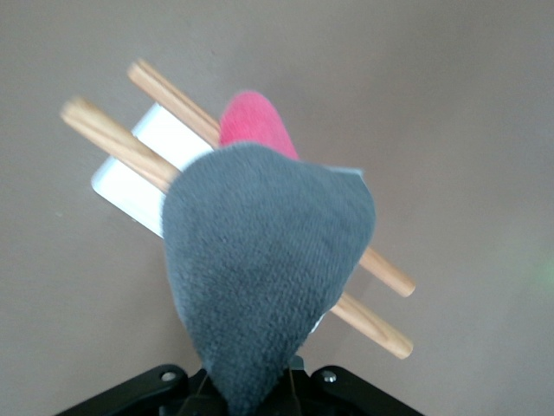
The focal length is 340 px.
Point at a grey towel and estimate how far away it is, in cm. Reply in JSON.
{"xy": [268, 231], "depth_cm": 11.4}
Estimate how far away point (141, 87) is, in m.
0.195
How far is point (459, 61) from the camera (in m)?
0.389
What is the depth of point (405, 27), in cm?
36.8
